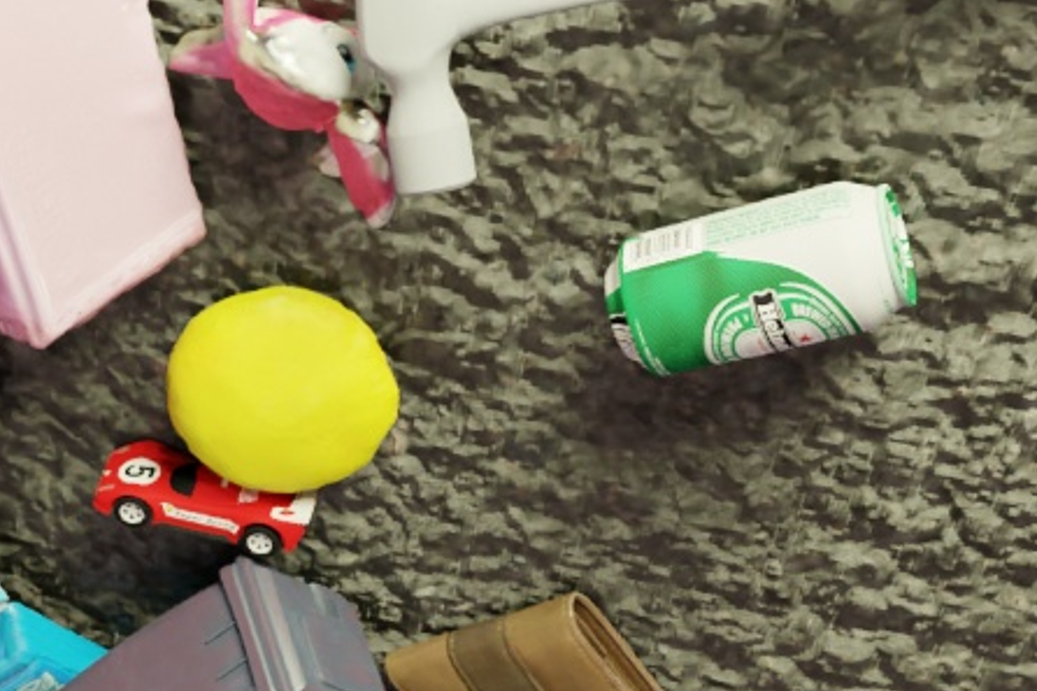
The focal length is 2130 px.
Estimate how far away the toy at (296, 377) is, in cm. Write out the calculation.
Edges: (166, 390), (400, 390)
Physical size ≈ 9.3 cm
Size in the image = 400 - 166 = 234 px
Depth = focal length × physical size / size in the image = 2130 × 9.3 / 234 = 84.7 cm
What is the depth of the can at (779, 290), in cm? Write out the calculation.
Edges: (608, 317), (909, 241)
Physical size ≈ 11.1 cm
Size in the image = √((909 - 608)² + (317 - 241)²) = 310 px
Depth = focal length × physical size / size in the image = 2130 × 11.1 / 310 = 76.3 cm
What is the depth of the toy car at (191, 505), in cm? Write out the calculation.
Edges: (101, 468), (304, 536)
Physical size ≈ 8.9 cm
Size in the image = √((304 - 101)² + (536 - 468)²) = 214 px
Depth = focal length × physical size / size in the image = 2130 × 8.9 / 214 = 88.6 cm
